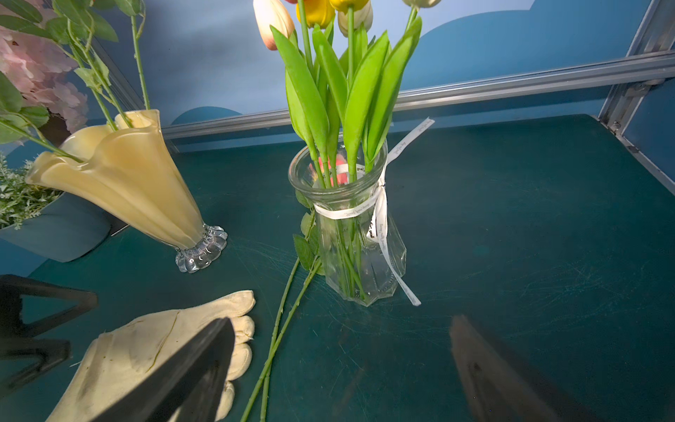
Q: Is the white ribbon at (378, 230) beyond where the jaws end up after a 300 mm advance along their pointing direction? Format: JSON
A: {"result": false}
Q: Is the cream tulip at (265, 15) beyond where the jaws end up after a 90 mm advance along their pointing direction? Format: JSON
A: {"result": true}
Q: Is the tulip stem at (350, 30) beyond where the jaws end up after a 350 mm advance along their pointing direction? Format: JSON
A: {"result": false}
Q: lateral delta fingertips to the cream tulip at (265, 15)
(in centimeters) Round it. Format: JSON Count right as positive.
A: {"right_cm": -7}
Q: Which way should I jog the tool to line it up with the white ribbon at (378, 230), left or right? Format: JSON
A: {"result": "right"}
